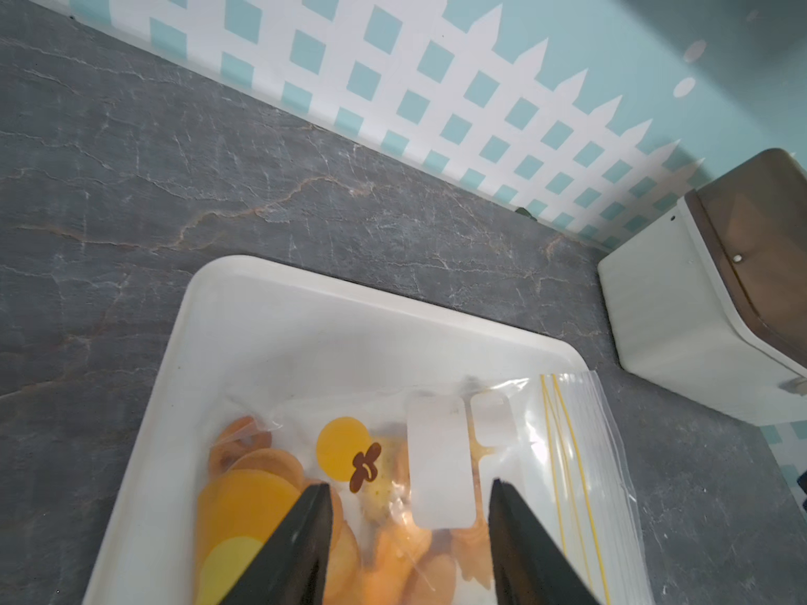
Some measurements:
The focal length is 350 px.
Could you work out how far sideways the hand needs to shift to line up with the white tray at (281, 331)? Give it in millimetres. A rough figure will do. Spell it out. left by eighty-eight millimetres
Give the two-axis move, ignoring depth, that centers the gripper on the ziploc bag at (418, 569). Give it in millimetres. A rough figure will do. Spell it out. right by seven millimetres / down by one hundred forty-two millimetres
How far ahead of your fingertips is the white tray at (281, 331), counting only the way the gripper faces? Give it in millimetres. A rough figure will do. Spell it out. one hundred fifty-one millimetres
